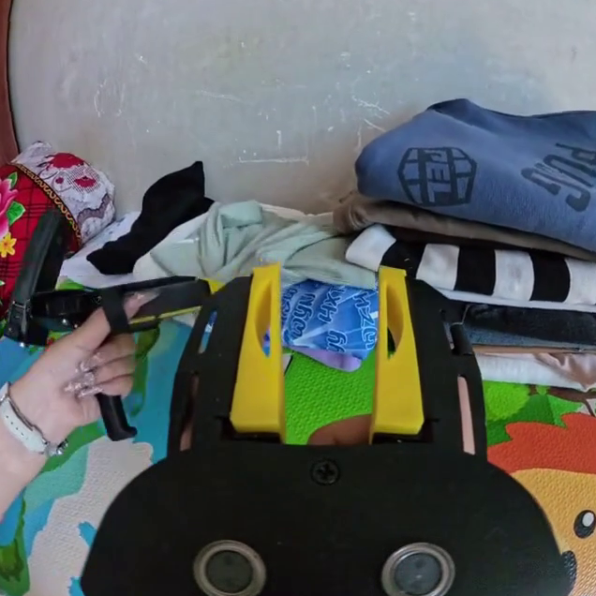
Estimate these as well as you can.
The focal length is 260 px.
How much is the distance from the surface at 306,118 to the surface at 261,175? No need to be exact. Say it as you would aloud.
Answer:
eighteen centimetres
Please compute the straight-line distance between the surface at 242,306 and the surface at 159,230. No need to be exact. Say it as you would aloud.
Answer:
forty-nine centimetres
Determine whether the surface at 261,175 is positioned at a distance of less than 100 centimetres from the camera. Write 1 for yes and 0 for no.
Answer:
1
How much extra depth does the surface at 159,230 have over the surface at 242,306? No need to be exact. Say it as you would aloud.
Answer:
thirty-nine centimetres
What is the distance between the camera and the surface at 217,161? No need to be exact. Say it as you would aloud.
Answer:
fifty-nine centimetres
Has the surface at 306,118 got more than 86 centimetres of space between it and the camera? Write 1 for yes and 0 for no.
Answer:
0
